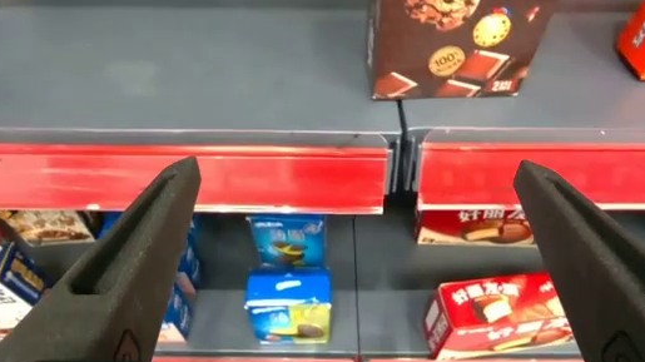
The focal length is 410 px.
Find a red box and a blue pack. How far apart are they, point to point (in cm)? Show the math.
Red box: pixel (492, 316), depth ≈ 48.7 cm
Blue pack: pixel (287, 233), depth ≈ 55.7 cm
Offset in the image plane ≈ 26.7 cm
Depth offset = 55.7 - 48.7 = 7.0 cm
Distance = sqrt(offset in the image plane^2 + depth offset^2) = sqrt(26.7^2 + 7.0^2) = 27.6 cm
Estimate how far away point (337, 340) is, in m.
0.578
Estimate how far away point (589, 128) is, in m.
0.234
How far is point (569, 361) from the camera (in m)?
0.560
